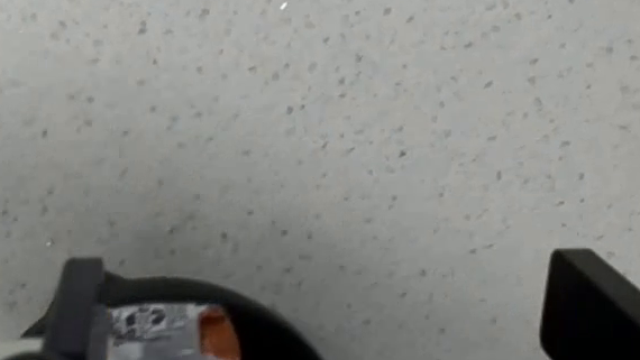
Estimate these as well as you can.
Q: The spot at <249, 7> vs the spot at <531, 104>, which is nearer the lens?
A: The spot at <249, 7>
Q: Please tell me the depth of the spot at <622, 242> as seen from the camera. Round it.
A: 13 inches
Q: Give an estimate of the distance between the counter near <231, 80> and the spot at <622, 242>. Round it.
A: 7 inches
